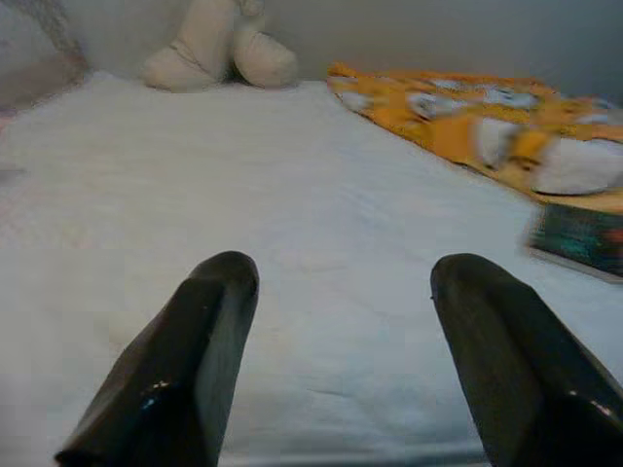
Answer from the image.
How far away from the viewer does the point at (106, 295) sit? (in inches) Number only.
15.8
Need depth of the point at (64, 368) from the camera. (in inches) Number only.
13.4
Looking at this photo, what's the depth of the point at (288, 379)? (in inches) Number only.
13.8
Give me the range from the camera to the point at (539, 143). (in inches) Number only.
24.7
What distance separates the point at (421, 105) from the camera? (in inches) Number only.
33.6
